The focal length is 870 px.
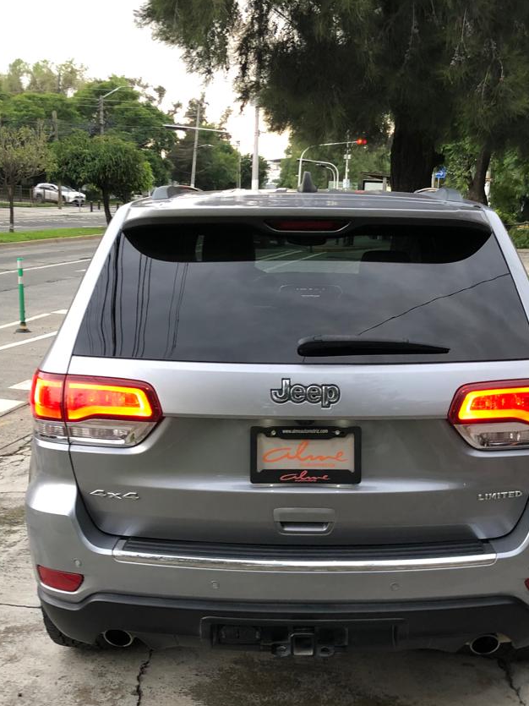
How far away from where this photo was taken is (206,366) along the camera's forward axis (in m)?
2.62

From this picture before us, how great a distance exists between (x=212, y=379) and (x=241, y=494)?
1.17ft

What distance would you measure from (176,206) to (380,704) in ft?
6.52

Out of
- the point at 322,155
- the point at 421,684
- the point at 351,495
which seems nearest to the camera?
the point at 351,495

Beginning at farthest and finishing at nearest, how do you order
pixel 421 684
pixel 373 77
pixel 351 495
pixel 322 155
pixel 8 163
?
pixel 8 163, pixel 322 155, pixel 373 77, pixel 421 684, pixel 351 495

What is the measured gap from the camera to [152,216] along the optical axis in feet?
9.60

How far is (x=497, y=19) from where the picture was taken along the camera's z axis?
9.28 meters

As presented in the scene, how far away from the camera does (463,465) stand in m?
2.61

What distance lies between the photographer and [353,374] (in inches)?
101

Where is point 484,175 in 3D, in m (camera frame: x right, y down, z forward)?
(4.17, -3.36, 16.41)

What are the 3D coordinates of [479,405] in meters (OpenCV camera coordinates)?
(0.65, 0.16, 2.60)

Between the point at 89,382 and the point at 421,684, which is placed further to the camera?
the point at 421,684

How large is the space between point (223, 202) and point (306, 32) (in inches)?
304

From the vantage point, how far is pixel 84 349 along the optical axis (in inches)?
109

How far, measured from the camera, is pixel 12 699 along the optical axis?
327 centimetres

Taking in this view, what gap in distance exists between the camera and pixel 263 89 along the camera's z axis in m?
11.0

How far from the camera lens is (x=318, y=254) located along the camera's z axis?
2918mm

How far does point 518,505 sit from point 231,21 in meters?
8.57

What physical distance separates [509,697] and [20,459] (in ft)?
13.9

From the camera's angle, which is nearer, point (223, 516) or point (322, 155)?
point (223, 516)

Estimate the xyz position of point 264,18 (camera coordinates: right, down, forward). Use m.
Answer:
(0.01, -3.86, 10.22)

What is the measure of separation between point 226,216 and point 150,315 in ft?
1.36

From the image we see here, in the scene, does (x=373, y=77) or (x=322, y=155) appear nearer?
(x=373, y=77)
